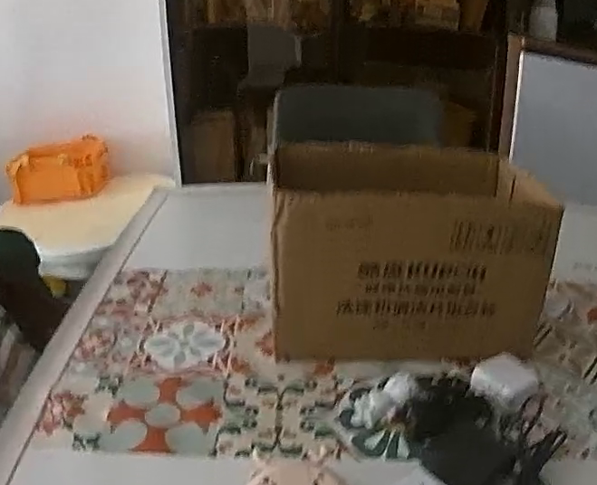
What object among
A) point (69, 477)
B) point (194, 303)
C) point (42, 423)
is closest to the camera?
point (69, 477)

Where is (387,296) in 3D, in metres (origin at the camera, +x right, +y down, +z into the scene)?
(0.069, 0.041, 0.429)

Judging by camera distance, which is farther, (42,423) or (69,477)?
(42,423)

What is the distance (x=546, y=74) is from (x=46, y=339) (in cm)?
119.0

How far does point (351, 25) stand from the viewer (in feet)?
4.401

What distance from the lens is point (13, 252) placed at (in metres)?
0.572

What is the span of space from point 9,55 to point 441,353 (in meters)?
1.752

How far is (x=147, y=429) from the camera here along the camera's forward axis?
1.274 feet

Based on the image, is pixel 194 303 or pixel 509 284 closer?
pixel 509 284

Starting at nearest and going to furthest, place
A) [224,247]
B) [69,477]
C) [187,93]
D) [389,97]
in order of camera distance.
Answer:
[69,477] → [224,247] → [389,97] → [187,93]

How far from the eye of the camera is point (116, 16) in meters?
1.595

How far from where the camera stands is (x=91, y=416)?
0.402m

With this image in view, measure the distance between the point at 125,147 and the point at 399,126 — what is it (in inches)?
38.61

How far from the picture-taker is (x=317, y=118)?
3.754ft

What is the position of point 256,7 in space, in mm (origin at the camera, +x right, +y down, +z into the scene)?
(-96, -611, 1339)

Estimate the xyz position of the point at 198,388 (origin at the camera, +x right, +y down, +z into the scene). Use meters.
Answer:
(-0.081, 0.117, 0.433)

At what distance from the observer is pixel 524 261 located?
415 mm

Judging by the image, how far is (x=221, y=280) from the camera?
0.599 m

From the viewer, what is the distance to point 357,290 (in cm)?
42.7

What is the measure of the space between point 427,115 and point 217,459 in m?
0.962

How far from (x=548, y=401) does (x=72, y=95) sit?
5.575 feet

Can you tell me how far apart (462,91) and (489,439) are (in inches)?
50.94

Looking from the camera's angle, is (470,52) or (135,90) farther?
(135,90)
